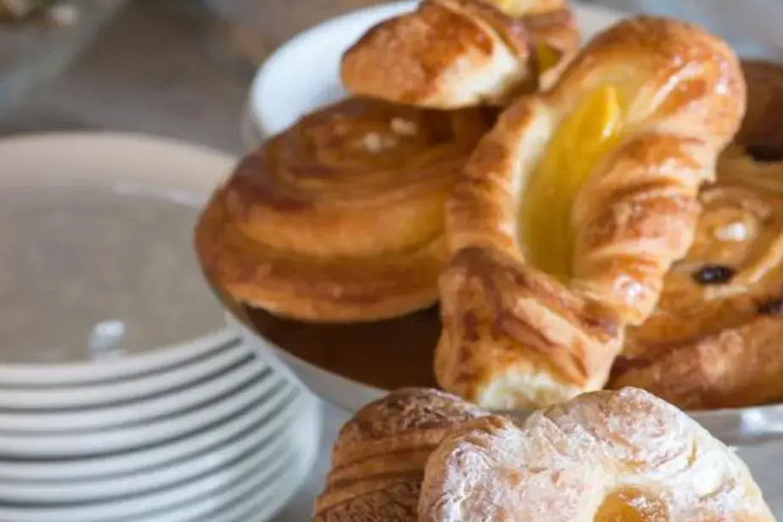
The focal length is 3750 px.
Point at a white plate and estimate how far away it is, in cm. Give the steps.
Position in the image: (323, 56)
Edges: (251, 90), (612, 9)
Apparent size = √((612 - 251)² + (90 - 9)²) = 370 px
Real size ≈ 14.5 cm
Depth = focal length · real size / apparent size = 3750 · 14.5 / 370 = 147.0 cm
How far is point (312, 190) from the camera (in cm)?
129.1
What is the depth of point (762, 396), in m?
1.246
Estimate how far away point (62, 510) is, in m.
1.320
